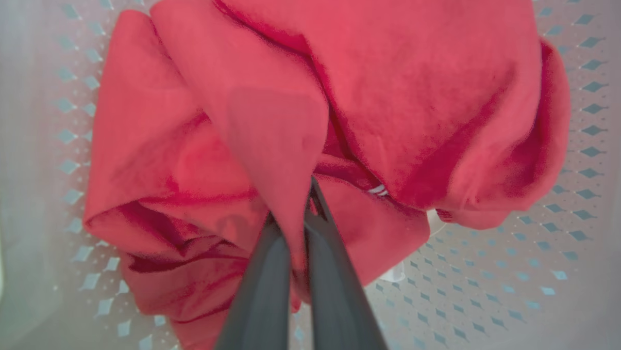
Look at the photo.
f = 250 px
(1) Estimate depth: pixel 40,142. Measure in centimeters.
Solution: Estimated at 9.8 centimeters.
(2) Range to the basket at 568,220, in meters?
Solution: 0.144 meters.
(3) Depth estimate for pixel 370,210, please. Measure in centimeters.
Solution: The depth is 11.6 centimeters.
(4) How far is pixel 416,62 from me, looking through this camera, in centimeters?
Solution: Roughly 10.1 centimeters from the viewpoint.
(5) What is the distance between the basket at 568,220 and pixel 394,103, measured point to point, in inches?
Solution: The distance is about 5.3 inches.
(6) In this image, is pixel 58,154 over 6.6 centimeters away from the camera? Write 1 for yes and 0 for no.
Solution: 1
